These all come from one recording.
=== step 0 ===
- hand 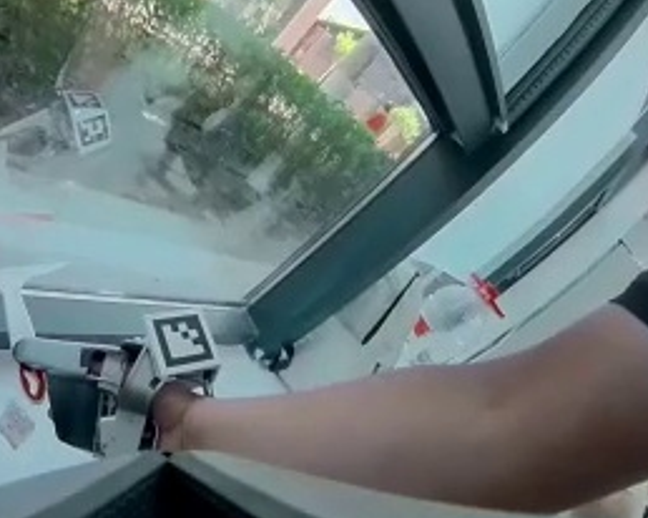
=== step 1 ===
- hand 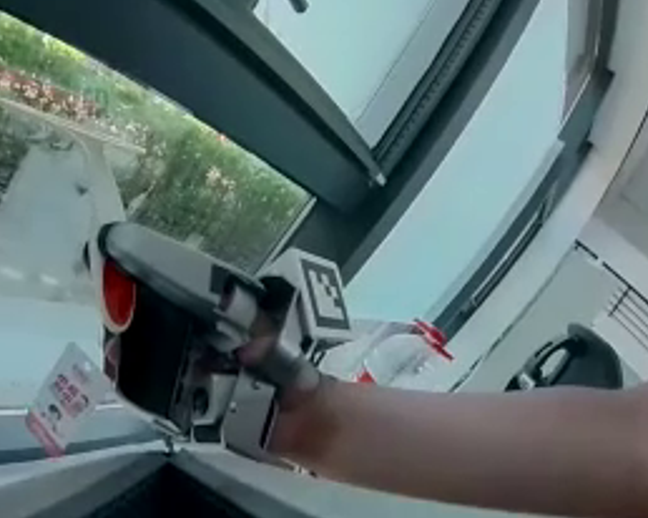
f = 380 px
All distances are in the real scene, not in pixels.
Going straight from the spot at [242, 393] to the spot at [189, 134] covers 36.8 cm.
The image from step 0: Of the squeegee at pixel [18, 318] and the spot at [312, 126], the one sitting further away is the spot at [312, 126].
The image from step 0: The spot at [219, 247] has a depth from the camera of 69.8 cm.
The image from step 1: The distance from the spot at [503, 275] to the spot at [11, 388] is 307.8 cm.
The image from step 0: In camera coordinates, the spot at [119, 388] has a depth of 29.4 cm.
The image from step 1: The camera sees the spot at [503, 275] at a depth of 293.5 cm.
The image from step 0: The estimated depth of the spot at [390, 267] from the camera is 85.7 cm.
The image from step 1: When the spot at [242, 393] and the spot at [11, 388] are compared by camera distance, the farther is the spot at [11, 388].
